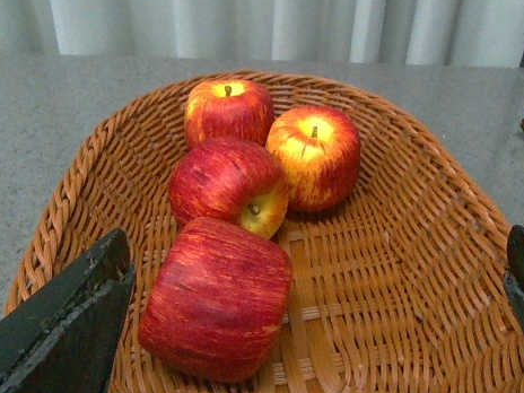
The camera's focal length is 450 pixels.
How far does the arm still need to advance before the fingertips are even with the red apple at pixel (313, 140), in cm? 17.6 cm.
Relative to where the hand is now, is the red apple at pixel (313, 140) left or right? Right.
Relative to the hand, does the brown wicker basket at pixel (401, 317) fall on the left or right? Right.
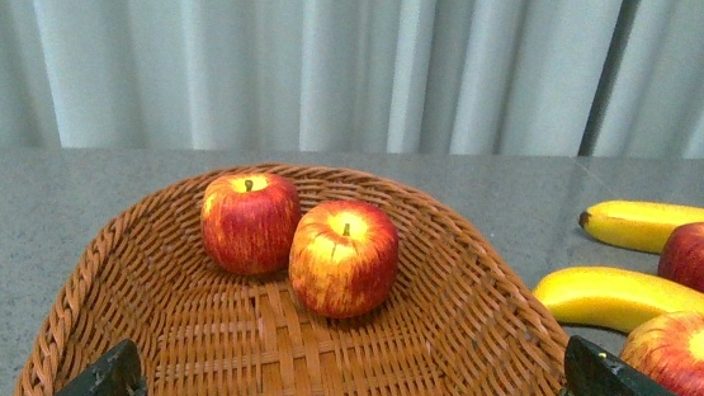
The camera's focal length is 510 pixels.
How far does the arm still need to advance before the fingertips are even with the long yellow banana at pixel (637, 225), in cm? 28.9 cm.
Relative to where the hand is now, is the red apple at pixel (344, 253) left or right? Right.
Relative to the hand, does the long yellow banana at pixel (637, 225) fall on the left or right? Right.
